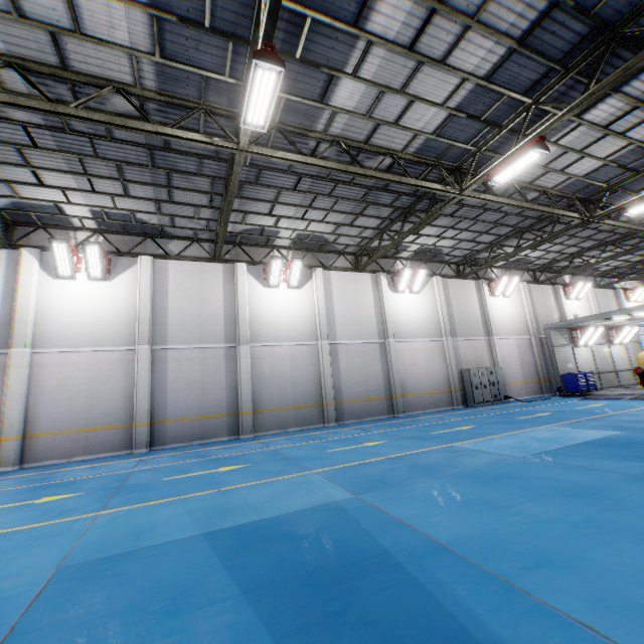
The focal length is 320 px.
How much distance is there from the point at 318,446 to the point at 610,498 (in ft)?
24.1

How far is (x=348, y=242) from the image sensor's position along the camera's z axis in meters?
16.9

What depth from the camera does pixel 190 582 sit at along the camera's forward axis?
3.26 meters

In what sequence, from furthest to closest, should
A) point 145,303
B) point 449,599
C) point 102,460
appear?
point 145,303 → point 102,460 → point 449,599

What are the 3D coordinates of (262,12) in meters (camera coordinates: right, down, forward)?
(-1.14, -5.89, 6.13)

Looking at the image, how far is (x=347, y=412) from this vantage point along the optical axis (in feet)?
52.6

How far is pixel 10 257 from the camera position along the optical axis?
40.1ft

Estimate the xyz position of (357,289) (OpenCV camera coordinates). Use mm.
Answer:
(1983, -1815, 17875)

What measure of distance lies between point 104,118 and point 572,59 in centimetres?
1124

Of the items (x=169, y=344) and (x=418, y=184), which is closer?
(x=418, y=184)

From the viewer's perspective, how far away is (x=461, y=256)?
66.4 feet

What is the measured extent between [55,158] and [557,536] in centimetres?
1415

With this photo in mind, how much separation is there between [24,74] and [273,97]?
17.4 feet

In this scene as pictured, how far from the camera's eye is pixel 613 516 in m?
3.86

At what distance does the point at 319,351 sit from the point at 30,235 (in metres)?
12.8

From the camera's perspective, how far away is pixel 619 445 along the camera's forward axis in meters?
7.16

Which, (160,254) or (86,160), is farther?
(160,254)

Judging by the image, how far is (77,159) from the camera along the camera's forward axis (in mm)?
9734

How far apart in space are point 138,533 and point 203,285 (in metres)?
11.5

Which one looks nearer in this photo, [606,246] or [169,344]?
[169,344]

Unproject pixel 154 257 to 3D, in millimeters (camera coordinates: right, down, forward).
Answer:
(-7382, -2860, 14188)

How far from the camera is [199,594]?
305 cm

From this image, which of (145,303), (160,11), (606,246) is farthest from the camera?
(606,246)
